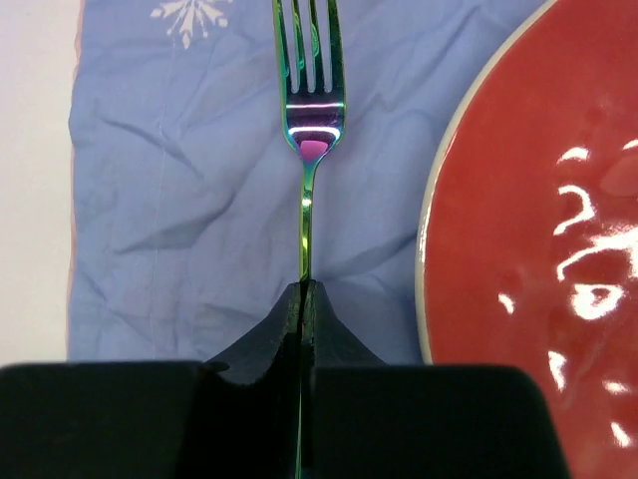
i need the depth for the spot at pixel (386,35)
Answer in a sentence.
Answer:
Seen from the camera, the spot at pixel (386,35) lies at a depth of 149 millimetres.
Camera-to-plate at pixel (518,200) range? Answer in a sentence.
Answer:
The plate at pixel (518,200) lies at roughly 128 millimetres from the camera.
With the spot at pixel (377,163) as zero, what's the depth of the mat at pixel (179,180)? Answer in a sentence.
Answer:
Subtracting the depth of the spot at pixel (377,163) from that of the mat at pixel (179,180) gives 24 millimetres.
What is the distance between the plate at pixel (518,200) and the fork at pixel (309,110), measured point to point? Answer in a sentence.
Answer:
Going straight from the plate at pixel (518,200) to the fork at pixel (309,110) covers 75 millimetres.
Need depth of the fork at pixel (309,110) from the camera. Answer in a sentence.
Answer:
From the viewpoint of this photo, the fork at pixel (309,110) is 133 millimetres away.
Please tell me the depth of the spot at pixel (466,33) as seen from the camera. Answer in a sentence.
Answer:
The distance from the camera to the spot at pixel (466,33) is 140 millimetres.
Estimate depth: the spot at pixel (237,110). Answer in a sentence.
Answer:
In this image, the depth of the spot at pixel (237,110) is roughly 166 millimetres.
